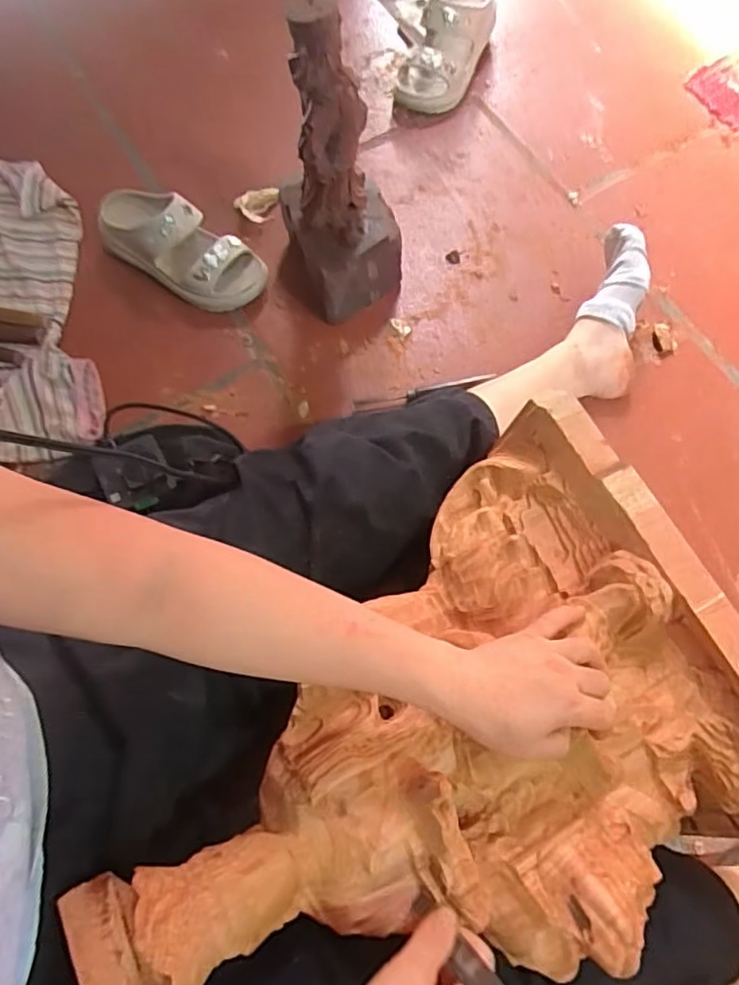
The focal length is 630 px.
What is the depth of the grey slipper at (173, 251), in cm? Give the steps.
Edges: (103, 198), (259, 297)
True span across the view: about 25.0 cm
Span in the image = sqrt((259 - 103)^2 + (297 - 198)^2) = 185 px
Distance = focal length * true span / span in the image = 630 * 25.0 / 185 = 85.1 cm
